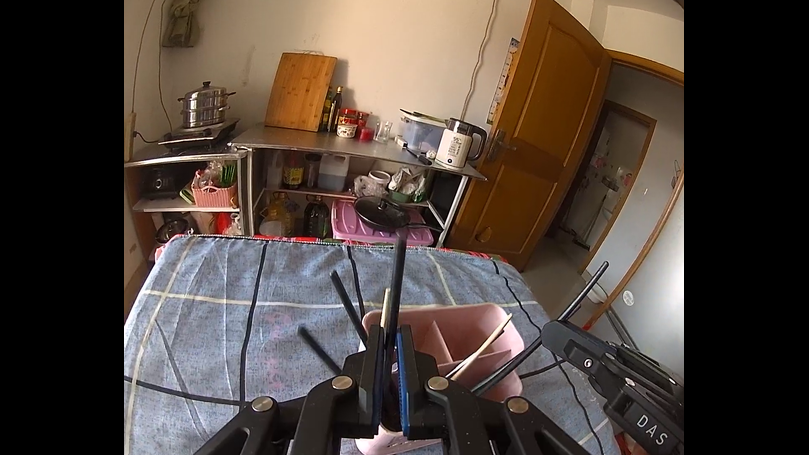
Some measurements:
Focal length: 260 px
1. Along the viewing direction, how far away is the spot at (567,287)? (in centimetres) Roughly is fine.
211 centimetres
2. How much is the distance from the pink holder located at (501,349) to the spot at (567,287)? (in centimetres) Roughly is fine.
243 centimetres
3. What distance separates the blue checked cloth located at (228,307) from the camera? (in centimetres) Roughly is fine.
30 centimetres
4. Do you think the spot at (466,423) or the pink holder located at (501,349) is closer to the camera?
The spot at (466,423)
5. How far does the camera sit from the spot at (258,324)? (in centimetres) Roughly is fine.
29 centimetres
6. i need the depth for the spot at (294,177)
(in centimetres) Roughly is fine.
133 centimetres
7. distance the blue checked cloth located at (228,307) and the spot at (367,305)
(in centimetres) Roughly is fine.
21 centimetres
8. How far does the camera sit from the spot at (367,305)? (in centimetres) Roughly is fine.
38 centimetres
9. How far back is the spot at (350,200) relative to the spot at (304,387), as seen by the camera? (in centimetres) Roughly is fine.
121 centimetres
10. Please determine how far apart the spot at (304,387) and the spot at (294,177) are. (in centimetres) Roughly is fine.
128 centimetres
